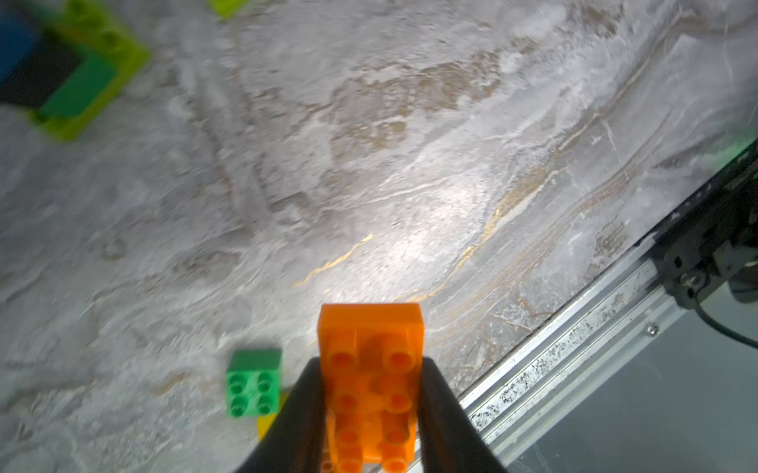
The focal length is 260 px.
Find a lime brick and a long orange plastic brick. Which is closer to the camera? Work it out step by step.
Lime brick: pixel (254, 365), depth ~ 17.5 cm
Long orange plastic brick: pixel (369, 336), depth ~ 8.0 cm
Comparison: 8.0 < 17.5
Closer to the camera: long orange plastic brick
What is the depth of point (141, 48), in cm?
13.7
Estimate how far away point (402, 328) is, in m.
0.079
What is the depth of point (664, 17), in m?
0.182
